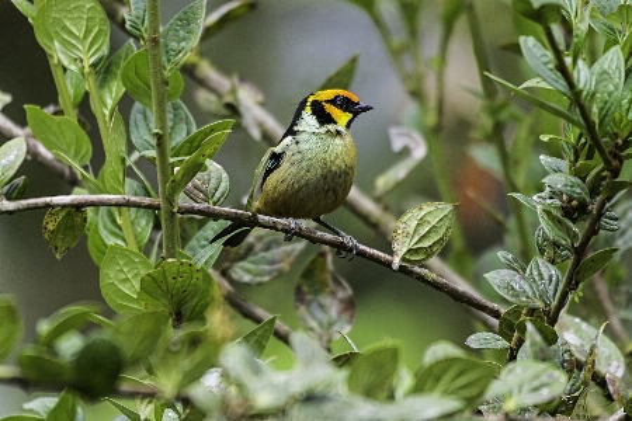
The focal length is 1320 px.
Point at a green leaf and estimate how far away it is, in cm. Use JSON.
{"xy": [538, 101], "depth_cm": 69.3}
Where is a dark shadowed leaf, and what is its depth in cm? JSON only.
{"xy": [323, 299], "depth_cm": 95.7}
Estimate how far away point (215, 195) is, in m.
0.84
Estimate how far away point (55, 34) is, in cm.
84.0
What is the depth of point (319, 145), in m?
1.41
